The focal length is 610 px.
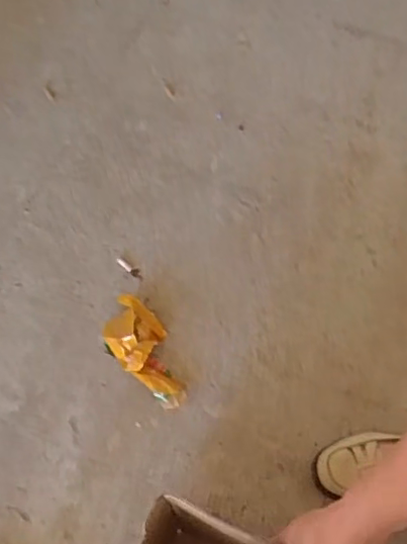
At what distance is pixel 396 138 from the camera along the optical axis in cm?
136.7

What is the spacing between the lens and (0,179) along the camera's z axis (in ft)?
3.756

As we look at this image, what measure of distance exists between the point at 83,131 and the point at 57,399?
23.06 inches

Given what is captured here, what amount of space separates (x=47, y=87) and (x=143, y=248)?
459mm

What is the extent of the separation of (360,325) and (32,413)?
0.557 m

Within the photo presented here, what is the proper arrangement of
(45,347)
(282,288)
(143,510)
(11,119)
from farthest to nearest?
(11,119) > (282,288) > (45,347) > (143,510)

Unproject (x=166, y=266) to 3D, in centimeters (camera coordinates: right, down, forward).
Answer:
(-6.6, -0.9, 107.7)

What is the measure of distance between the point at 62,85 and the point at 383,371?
85.8 cm

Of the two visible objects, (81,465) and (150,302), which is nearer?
(81,465)

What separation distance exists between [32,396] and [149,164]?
52.7 cm

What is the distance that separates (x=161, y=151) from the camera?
1.243 meters

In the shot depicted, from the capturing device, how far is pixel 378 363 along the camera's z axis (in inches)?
40.06

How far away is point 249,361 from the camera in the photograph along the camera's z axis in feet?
3.248

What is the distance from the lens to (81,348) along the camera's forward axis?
960 mm

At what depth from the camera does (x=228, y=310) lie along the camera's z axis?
104.1 cm

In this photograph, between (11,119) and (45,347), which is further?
(11,119)

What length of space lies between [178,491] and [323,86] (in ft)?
3.151

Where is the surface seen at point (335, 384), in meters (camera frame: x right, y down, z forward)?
(0.211, 0.182, 0.992)

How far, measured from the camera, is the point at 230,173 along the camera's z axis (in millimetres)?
1218

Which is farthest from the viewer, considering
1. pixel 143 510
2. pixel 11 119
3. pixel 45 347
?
pixel 11 119

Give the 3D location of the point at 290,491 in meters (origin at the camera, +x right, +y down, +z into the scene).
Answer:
(0.125, 0.313, 0.859)

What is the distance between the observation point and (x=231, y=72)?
4.468ft

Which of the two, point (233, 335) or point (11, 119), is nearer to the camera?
point (233, 335)
